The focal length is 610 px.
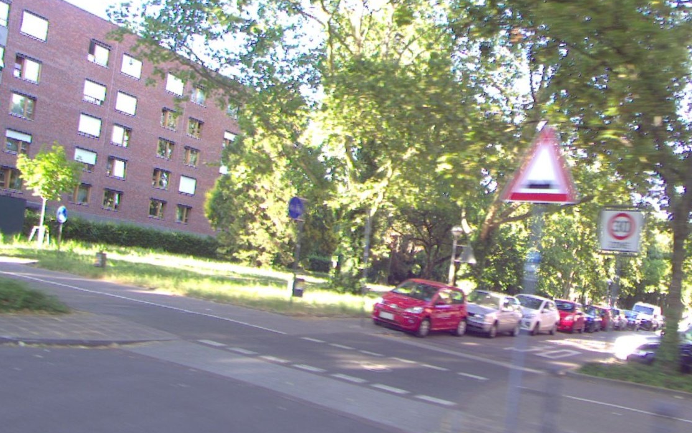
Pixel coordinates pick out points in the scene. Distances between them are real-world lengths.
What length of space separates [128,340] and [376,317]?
27.1ft

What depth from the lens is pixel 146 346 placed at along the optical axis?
9743mm

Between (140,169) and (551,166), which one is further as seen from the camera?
(140,169)

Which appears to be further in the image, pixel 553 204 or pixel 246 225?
pixel 246 225

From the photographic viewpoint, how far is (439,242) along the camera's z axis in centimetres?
4566

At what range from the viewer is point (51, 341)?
9090 millimetres

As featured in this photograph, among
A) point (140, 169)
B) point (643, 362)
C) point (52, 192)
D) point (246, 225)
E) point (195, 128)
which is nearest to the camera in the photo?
point (643, 362)

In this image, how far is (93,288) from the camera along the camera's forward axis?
59.3ft

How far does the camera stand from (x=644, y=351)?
13.0 m

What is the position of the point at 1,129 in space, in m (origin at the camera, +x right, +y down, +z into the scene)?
(-27.80, -6.62, 54.84)

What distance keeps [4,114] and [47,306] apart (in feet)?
164

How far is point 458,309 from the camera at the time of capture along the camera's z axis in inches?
712

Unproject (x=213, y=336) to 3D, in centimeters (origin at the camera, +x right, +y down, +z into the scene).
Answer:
(-233, 208, 1120)

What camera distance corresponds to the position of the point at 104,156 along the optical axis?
6187cm

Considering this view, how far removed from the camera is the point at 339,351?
37.1 ft

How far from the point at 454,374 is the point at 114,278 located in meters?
14.3

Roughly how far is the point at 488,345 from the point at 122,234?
43.4m

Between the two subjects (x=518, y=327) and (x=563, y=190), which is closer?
(x=563, y=190)

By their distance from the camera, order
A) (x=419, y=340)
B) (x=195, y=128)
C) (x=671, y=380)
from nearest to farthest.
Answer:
(x=671, y=380) < (x=419, y=340) < (x=195, y=128)

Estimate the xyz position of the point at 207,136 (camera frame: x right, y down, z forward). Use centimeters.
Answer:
(-1499, -825, 7123)

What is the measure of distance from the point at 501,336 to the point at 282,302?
7.80 meters

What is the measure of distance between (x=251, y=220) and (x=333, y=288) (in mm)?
19541

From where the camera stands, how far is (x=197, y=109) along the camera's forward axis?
2759 inches
